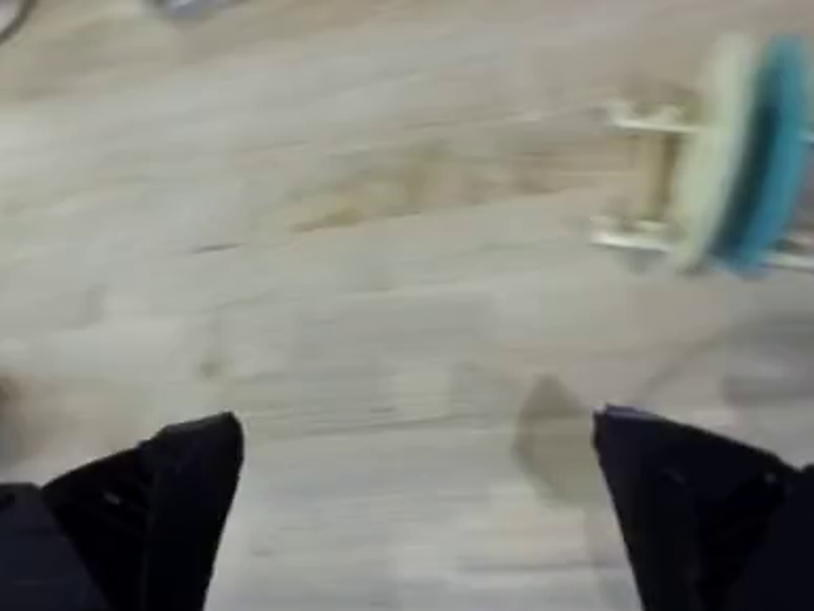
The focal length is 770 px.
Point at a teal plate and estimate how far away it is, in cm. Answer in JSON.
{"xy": [768, 197], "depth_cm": 34.1}
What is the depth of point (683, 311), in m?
0.445
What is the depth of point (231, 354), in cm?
52.8
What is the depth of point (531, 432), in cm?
46.6
